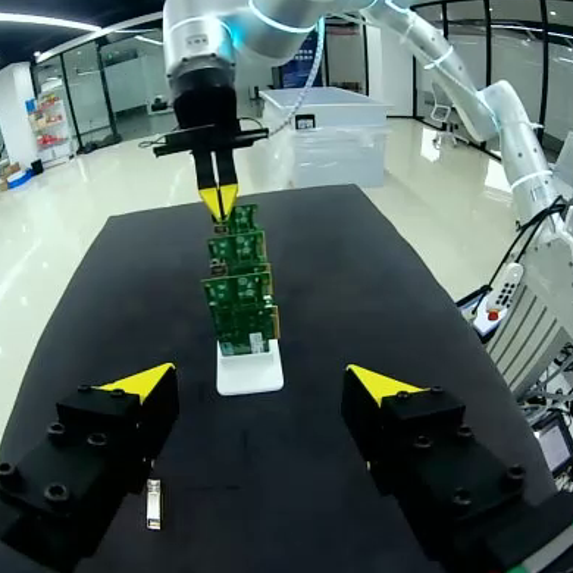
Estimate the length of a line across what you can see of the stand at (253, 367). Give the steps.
Actual span ≈ 8.1 cm
Edge pixels: (216, 370), (281, 365)
Apparent span = √((281 - 216)² + (370 - 365)²) = 65 px
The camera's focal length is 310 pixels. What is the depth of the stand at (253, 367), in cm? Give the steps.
Depth = focal length × actual span / apparent span = 310 × 8.1 / 65 = 38.6 cm
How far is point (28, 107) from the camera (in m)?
3.99
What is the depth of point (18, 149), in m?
4.16
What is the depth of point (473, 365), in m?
0.33
